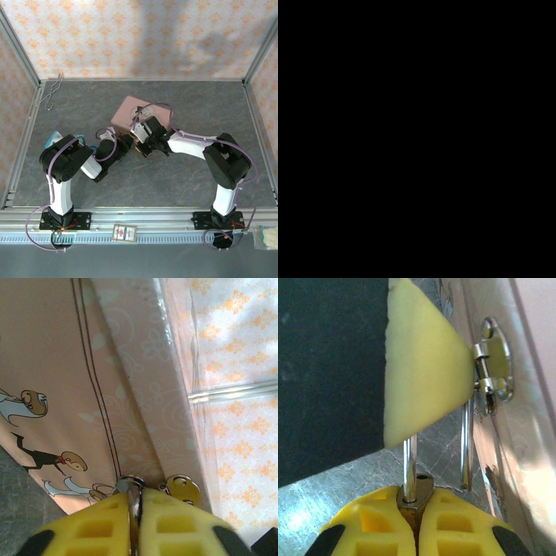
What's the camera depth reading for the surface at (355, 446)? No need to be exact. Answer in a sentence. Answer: The z-distance from the camera to the surface at (355, 446) is 47 mm.
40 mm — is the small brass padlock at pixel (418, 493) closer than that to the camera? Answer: No
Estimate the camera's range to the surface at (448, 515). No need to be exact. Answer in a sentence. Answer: The surface at (448, 515) is at a depth of 72 mm.
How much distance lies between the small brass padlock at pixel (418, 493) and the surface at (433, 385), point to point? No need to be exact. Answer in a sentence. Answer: The distance of the small brass padlock at pixel (418, 493) from the surface at (433, 385) is about 46 mm.
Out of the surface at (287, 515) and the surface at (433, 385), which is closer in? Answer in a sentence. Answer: Between the surface at (287, 515) and the surface at (433, 385), the lens is nearest to the surface at (433, 385).
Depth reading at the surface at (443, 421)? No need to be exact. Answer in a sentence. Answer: In this image, the depth of the surface at (443, 421) is roughly 133 mm.
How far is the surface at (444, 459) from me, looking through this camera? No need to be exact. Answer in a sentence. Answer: The camera sees the surface at (444, 459) at a depth of 130 mm.
